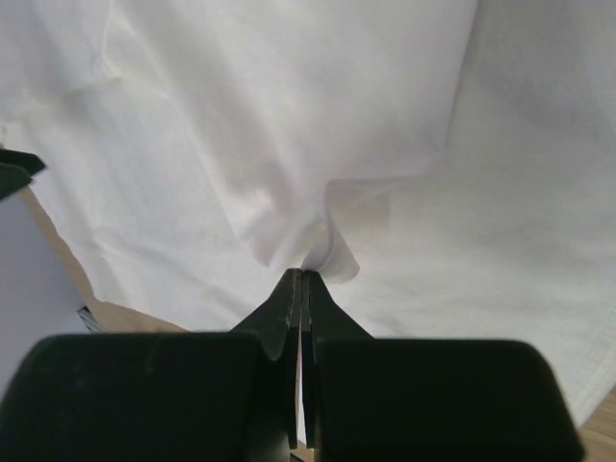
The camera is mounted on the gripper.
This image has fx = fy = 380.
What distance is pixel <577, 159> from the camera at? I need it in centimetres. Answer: 12.3 centimetres.
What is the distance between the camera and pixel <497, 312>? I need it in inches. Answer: 6.8 inches.
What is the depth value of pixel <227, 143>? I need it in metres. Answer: 0.214 metres.
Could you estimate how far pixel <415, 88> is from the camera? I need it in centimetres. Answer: 14.1 centimetres.
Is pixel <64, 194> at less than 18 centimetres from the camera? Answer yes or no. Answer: No.
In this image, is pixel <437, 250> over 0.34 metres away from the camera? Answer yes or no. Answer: No.
